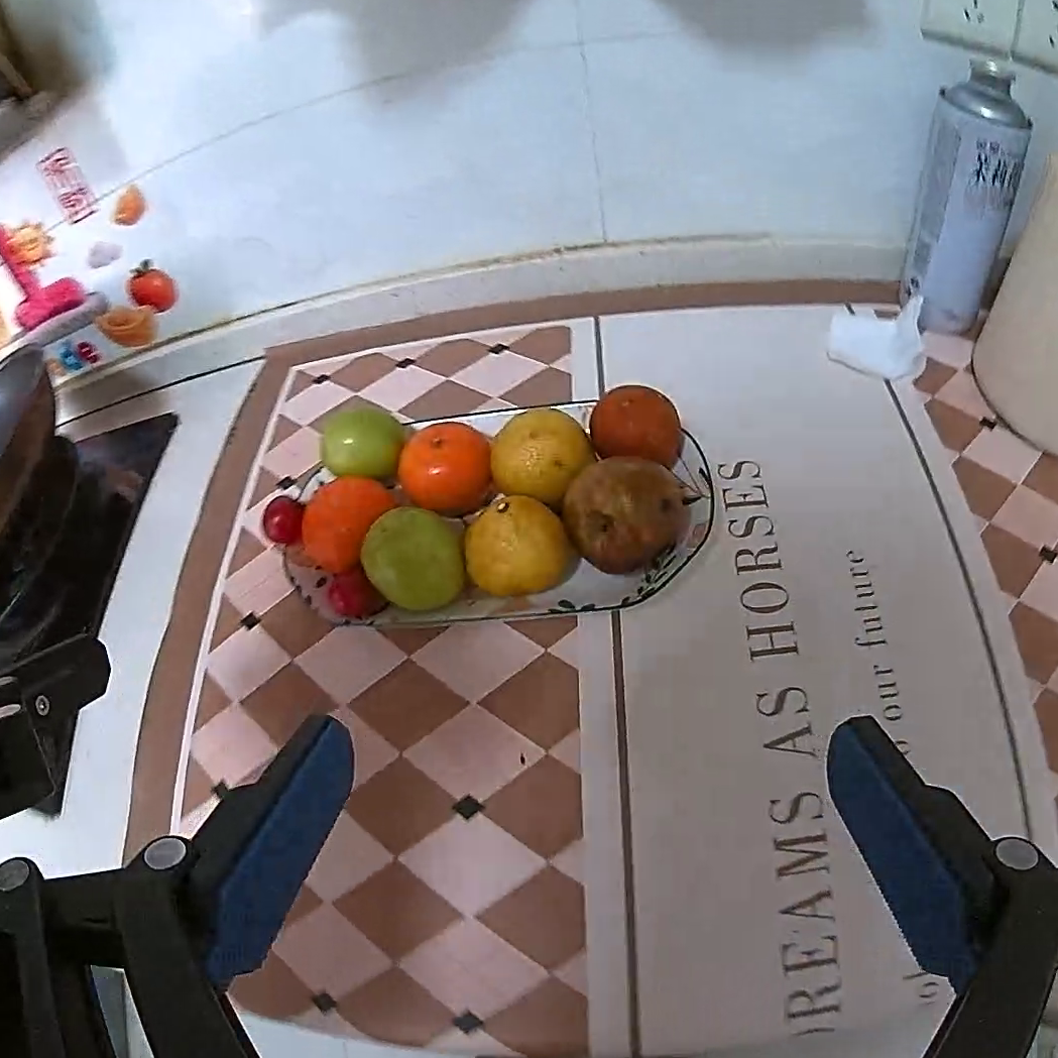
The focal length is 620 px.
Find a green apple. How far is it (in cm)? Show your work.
Location: (409, 549)
Edge pixels: (406, 506), (418, 610)
Apparent span = sqrt((418 - 406)^2 + (610 - 506)^2) = 105 px
Actual span ≈ 5.7 cm
Depth = focal length * actual span / apparent span = 620 * 5.7 / 105 = 33.7 cm
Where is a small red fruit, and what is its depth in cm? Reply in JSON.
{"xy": [280, 521], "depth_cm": 35.9}
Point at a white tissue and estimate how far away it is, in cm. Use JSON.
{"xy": [874, 344], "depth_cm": 44.1}
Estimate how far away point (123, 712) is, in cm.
34.9
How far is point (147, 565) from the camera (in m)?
0.42
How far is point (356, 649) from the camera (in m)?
0.36
